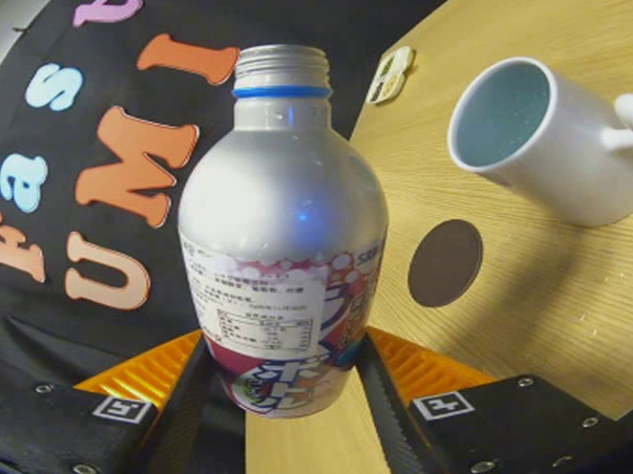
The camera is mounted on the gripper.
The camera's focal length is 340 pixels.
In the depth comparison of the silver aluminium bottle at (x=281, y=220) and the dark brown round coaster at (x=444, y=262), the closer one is the silver aluminium bottle.
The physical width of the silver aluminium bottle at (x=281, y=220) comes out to 5.8 cm.
